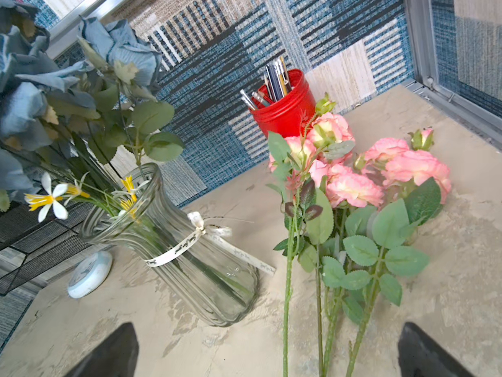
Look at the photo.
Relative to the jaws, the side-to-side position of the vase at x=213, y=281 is 8.4 cm left.
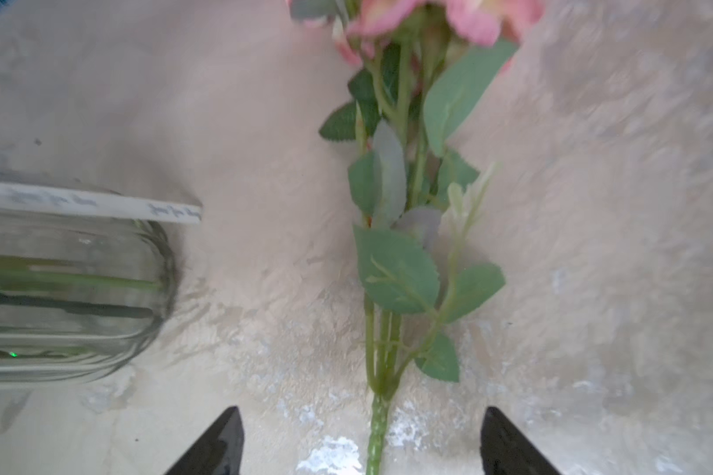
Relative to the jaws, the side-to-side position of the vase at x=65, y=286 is 14.0 cm left.
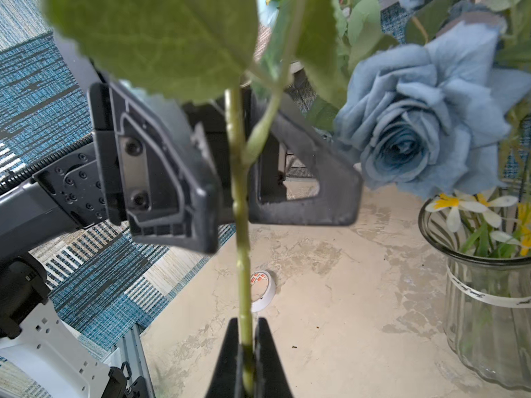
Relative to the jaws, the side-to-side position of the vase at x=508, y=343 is 25.4 cm right.
